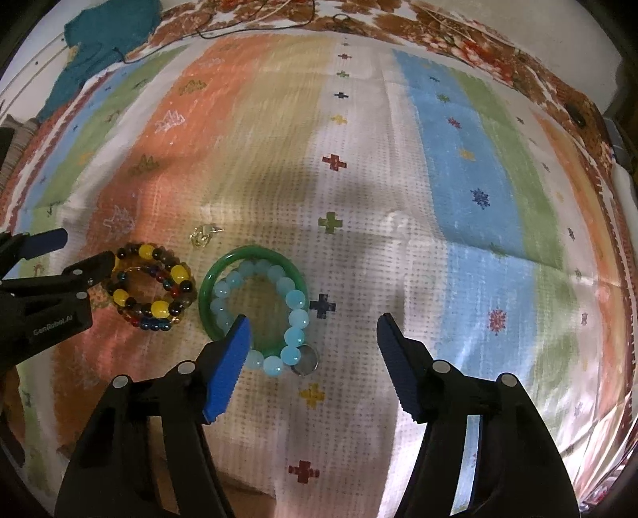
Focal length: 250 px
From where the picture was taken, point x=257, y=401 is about 131 mm away.
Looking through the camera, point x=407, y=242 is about 162 mm away.
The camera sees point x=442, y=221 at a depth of 176 mm.
